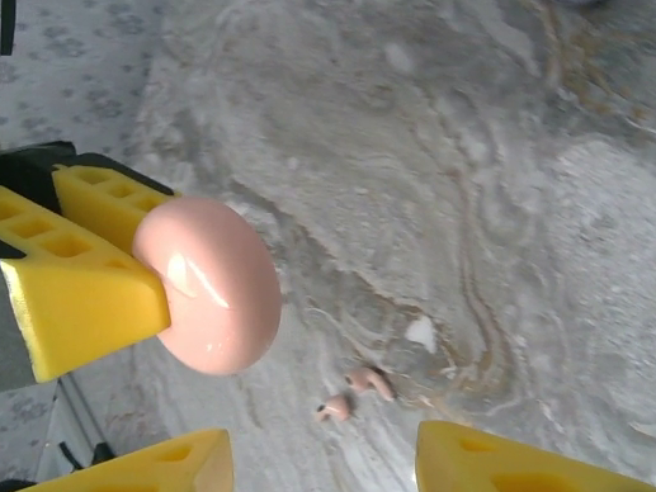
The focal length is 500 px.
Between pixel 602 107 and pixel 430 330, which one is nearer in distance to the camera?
pixel 602 107

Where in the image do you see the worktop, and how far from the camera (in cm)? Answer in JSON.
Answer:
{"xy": [508, 208], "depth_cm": 25.6}

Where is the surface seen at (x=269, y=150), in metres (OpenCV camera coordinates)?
(-0.049, -0.081, 0.419)

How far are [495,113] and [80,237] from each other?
0.722ft

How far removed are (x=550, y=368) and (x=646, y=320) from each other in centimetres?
4.6

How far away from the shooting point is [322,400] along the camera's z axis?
0.330 meters

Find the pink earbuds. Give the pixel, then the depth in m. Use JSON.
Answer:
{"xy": [358, 389], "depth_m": 0.295}

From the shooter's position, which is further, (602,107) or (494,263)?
(494,263)

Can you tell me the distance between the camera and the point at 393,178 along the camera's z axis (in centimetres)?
31.5

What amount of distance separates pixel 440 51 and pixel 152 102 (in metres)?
0.438

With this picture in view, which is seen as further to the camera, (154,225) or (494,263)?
(494,263)

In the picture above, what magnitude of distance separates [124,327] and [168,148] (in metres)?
0.481

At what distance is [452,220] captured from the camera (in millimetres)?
279

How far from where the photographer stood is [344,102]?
1.181 ft

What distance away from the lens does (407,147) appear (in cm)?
31.0

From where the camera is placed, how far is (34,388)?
721 mm

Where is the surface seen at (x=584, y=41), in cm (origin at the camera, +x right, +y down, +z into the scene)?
(12.3, -9.8, 24.1)

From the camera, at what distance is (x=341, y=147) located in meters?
0.355

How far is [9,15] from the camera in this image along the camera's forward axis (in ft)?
0.529
